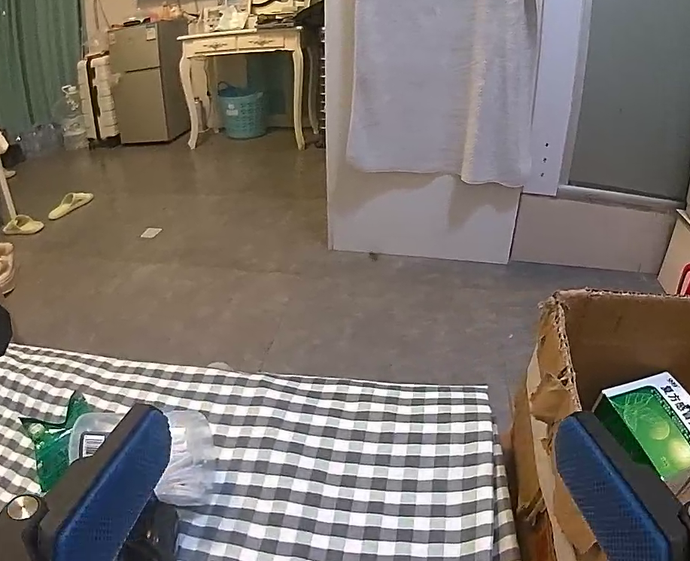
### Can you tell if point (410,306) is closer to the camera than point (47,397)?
No

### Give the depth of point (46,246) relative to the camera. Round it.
Roughly 6 ft

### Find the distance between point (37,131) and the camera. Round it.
Roughly 10 ft

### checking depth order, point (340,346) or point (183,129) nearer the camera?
Point (340,346)

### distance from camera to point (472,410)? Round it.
Roughly 1 ft

